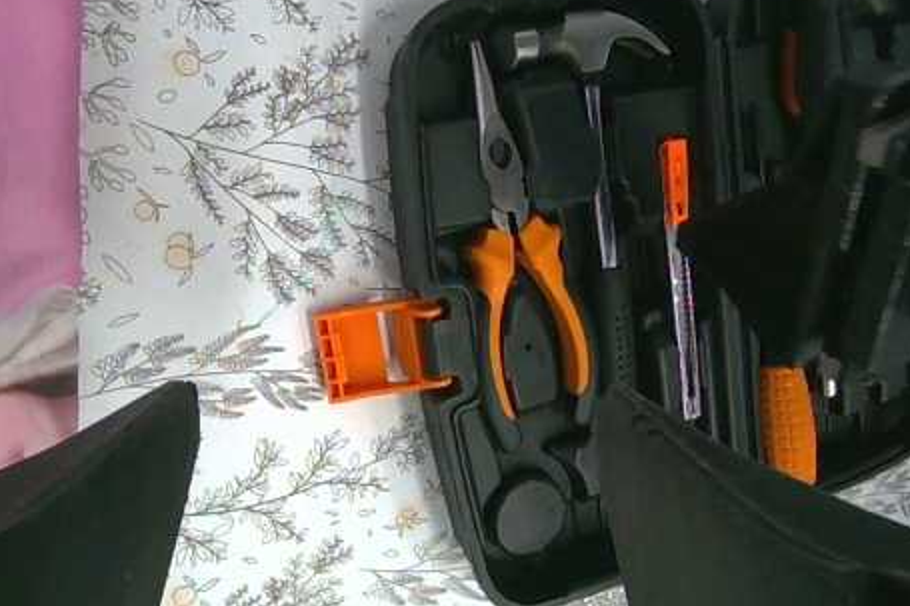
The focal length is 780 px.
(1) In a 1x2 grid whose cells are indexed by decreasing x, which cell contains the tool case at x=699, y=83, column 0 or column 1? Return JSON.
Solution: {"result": "column 0"}
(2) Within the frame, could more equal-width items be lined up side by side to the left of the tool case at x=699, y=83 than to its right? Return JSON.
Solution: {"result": "yes"}
